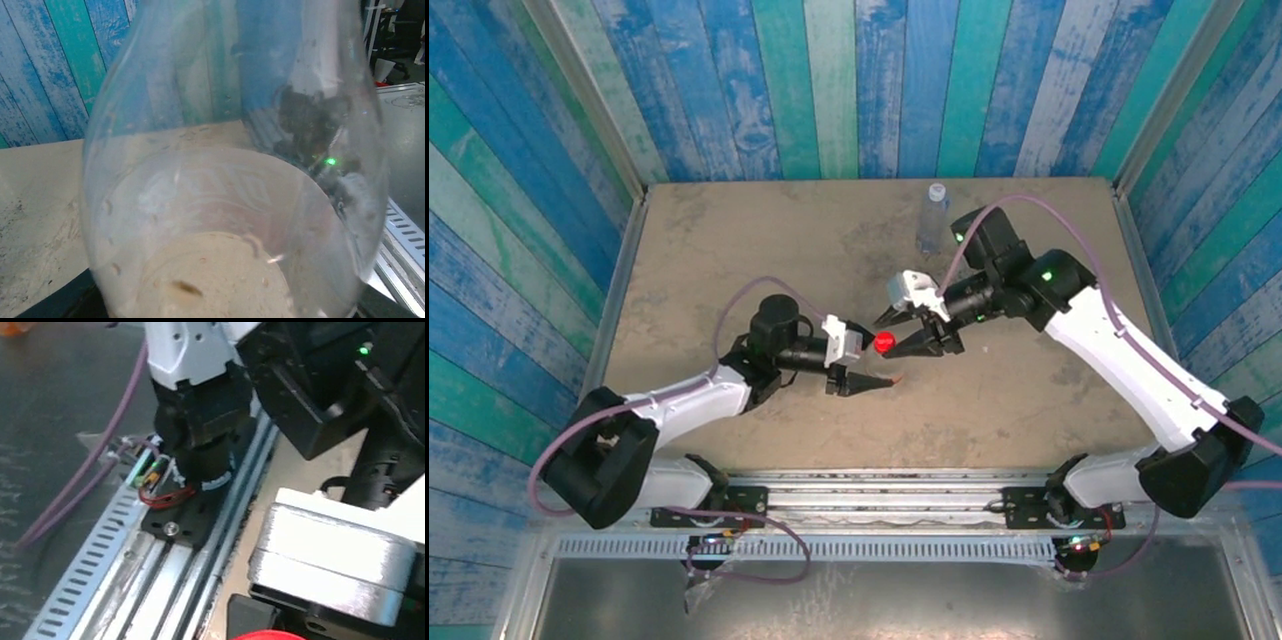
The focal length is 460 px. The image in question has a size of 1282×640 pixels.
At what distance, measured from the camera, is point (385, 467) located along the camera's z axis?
0.203 m

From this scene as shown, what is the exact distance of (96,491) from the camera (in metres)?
0.535

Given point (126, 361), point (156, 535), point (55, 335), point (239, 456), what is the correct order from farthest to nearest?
1. point (55, 335)
2. point (126, 361)
3. point (239, 456)
4. point (156, 535)

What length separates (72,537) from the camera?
1.628 ft

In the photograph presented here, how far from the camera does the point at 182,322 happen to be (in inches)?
14.70

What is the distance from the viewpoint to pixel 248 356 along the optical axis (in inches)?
10.06

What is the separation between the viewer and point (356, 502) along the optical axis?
0.687 ft

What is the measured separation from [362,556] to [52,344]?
71.3cm

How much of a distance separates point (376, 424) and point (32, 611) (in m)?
0.366

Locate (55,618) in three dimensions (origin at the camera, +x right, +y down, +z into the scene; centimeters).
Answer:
(-14.4, 12.8, 43.7)

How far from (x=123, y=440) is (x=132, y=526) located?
12.6cm

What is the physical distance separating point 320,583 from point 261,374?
0.530 ft

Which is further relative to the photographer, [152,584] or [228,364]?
[152,584]

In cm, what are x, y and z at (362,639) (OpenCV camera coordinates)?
(5.5, 5.9, 16.0)

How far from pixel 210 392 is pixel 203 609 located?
0.200 m

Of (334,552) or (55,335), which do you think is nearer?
(334,552)

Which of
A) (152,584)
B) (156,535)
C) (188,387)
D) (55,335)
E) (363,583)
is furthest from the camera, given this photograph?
(55,335)

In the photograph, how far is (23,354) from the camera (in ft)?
2.370

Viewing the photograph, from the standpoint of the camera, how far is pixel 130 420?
61.0 cm

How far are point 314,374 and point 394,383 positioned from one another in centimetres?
5.2

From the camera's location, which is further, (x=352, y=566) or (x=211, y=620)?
(x=211, y=620)

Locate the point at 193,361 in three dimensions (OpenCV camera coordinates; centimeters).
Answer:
(-1.5, -9.9, 39.3)

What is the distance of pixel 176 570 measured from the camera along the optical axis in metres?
0.459
